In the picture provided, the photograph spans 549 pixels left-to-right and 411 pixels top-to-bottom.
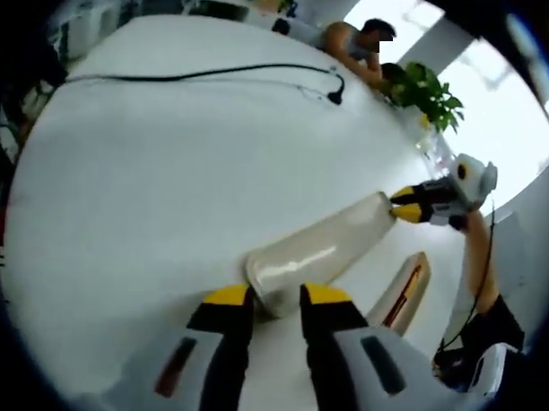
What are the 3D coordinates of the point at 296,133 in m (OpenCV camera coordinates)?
(0.027, -0.090, 0.223)

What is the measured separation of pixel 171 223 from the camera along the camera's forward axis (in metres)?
0.116

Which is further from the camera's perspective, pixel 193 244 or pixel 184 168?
pixel 184 168

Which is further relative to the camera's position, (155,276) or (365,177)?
(365,177)

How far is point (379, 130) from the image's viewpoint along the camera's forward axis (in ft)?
1.353

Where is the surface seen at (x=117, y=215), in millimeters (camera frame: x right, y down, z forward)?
(-111, 7, 98)

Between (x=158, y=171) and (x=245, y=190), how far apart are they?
7.5 cm

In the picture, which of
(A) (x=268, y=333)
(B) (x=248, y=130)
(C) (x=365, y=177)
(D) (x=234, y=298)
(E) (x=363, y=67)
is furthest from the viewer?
(E) (x=363, y=67)

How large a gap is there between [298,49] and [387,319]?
77.8 centimetres

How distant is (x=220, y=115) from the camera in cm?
18.1

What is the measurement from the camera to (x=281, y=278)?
0.134 m

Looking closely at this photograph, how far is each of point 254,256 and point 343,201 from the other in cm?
12.4

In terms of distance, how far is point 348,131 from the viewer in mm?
302

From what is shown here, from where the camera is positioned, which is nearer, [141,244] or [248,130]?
[141,244]

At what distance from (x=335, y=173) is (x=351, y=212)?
0.053 metres

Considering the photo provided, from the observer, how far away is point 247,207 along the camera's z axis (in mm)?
149

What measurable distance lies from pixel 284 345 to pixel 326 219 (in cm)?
12.1

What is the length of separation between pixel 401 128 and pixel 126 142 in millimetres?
876

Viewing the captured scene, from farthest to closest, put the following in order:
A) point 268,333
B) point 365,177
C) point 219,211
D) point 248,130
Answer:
point 365,177, point 248,130, point 219,211, point 268,333

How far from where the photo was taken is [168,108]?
0.512 ft

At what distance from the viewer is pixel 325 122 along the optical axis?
0.903ft

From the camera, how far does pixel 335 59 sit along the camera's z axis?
771mm

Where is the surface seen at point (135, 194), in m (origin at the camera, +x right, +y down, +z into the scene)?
(-0.102, -0.008, 0.111)
